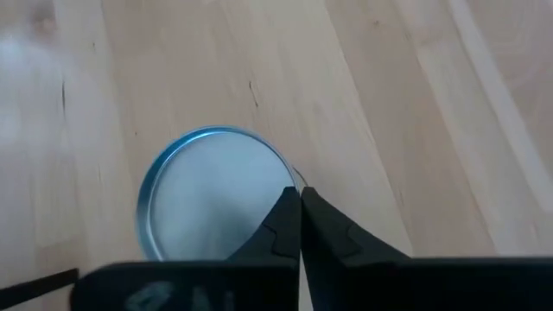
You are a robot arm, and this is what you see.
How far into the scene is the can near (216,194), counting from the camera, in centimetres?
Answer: ~12.3 cm.
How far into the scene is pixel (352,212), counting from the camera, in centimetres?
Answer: ~19.1 cm.
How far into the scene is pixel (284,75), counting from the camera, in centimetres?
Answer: ~21.2 cm.
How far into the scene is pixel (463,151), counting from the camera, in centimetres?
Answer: ~18.4 cm.
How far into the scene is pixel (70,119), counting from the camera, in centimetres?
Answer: ~23.9 cm.
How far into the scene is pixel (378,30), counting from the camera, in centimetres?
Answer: ~20.5 cm.
